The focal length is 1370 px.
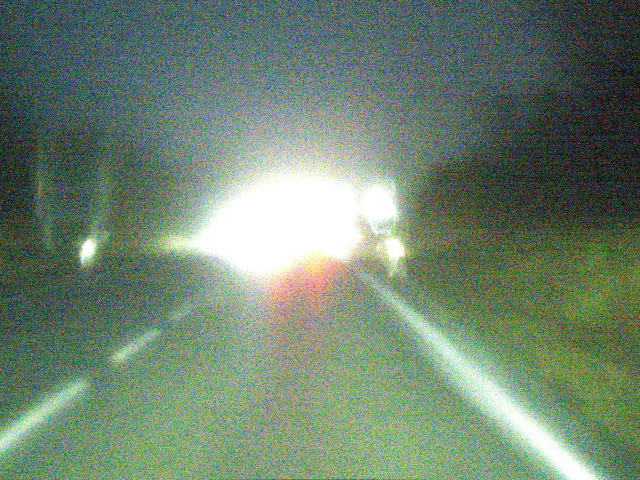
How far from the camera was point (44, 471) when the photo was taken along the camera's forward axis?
8.22 m

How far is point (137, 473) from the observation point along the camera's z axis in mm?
8195

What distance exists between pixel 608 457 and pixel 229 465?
2.36 meters

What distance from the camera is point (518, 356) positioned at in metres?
16.0

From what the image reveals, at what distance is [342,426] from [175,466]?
2.00 metres

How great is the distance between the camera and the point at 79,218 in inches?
2039

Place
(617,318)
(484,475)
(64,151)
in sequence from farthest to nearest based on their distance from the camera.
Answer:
(64,151)
(617,318)
(484,475)

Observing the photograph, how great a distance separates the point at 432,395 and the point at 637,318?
444 inches

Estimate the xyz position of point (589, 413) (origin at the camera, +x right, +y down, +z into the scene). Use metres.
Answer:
(2.17, 1.39, 11.06)

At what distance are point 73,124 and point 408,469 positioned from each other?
44.7m

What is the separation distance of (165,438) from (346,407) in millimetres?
2246

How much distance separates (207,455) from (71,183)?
43.9 meters

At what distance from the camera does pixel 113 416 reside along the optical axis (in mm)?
10675

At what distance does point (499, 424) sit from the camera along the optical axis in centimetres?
1047

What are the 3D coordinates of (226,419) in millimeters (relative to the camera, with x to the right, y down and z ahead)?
(-722, 1373, 10547)

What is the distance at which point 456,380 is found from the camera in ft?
44.2

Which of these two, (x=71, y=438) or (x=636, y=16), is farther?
(x=636, y=16)

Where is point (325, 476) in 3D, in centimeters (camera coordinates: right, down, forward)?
(3, 141, 824)

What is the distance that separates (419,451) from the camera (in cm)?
906

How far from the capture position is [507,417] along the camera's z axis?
36.2 ft

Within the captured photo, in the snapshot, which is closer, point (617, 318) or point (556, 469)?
point (556, 469)

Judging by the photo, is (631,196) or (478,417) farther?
(631,196)

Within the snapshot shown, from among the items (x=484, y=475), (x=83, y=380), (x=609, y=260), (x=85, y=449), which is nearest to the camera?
(x=484, y=475)
